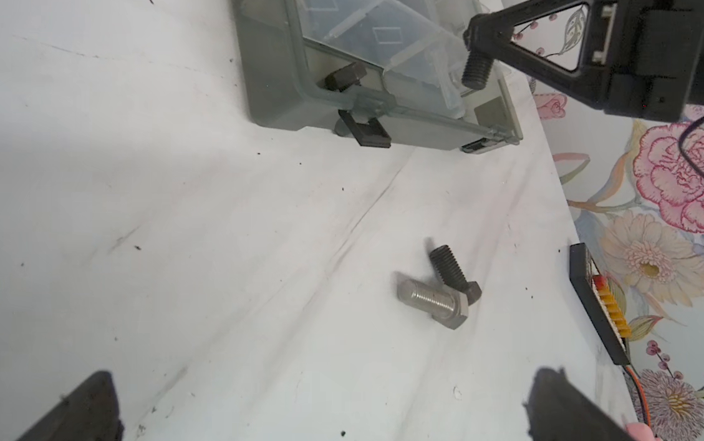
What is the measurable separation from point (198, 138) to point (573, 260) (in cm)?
54.9

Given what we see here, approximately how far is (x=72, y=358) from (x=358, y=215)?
168 mm

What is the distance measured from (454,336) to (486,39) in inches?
7.59

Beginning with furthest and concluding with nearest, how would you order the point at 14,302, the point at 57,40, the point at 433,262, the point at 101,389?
1. the point at 433,262
2. the point at 57,40
3. the point at 14,302
4. the point at 101,389

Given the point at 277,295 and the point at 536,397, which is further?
the point at 277,295

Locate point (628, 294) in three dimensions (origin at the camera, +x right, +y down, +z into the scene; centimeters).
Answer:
(42.5, 10.1, 69.6)

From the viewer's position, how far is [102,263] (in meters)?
0.149

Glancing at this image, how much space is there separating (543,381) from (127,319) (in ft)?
0.438

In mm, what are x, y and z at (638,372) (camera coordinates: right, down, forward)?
(430, 208, 697)

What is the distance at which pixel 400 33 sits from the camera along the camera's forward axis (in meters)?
0.279

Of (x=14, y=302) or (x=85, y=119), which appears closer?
(x=14, y=302)

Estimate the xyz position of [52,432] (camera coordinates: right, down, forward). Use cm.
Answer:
(-5.3, 3.5, 7.7)

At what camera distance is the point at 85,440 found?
0.279 ft

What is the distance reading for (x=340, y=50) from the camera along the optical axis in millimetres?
283

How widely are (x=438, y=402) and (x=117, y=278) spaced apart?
0.695 ft

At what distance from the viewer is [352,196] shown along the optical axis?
0.267 m

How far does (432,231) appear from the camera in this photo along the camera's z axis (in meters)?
0.334

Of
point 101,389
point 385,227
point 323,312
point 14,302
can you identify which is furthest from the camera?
point 385,227

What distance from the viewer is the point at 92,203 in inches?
5.87

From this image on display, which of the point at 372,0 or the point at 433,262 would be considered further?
the point at 433,262

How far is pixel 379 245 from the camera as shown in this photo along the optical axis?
0.277 meters

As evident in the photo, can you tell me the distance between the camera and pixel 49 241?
13.7cm

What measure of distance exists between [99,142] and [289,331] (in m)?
0.115
